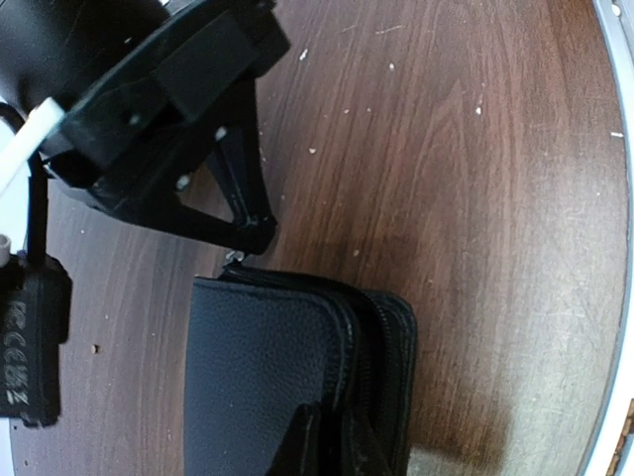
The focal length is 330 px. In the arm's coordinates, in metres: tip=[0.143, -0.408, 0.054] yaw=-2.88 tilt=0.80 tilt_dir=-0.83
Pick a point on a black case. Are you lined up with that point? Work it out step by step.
Black case: at (300, 376)
Spot straight below the gripper: (328, 420)
Error right in the picture: about -0.009 m
Error up in the picture: about 0.014 m
Picture right, in the arm's axes = (cos(yaw), sin(yaw)) = (cos(-2.88), sin(-2.88)) = (-0.966, -0.259)
Picture up, in the arm's axes = (-sin(yaw), cos(yaw)) = (0.259, -0.966)
Move = error right * picture right + error up * picture up = -0.009 * (-0.966, -0.259) + 0.014 * (0.259, -0.966) = (0.012, -0.011) m
New position = tip + move = (0.143, -0.408) + (0.012, -0.011) = (0.155, -0.419) m
Distance to move = sqrt(0.012^2 + (-0.011)^2) = 0.016 m
Lined up (within 0.02 m)? 0.016 < 0.02, so yes
